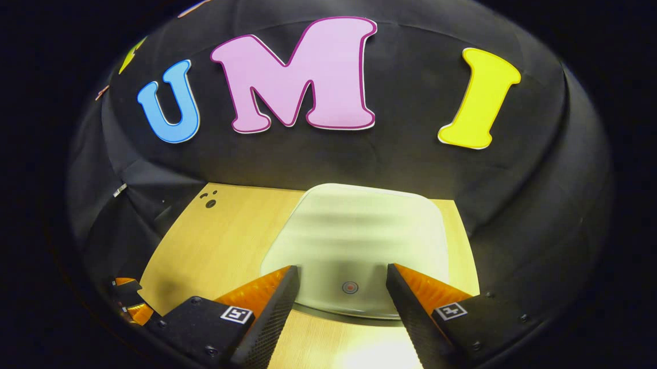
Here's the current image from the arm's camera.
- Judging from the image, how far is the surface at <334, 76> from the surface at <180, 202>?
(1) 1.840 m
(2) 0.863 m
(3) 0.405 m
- 2
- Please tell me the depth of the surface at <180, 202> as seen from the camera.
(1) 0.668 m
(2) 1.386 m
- 1
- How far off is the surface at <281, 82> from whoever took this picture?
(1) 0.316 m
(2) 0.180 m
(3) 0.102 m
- 1
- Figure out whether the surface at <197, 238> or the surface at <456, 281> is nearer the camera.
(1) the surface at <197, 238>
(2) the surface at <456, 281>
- 2
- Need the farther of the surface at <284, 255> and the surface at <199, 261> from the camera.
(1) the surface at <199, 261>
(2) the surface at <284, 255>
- 1
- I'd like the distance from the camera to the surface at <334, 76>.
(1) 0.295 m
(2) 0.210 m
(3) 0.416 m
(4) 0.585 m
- 1
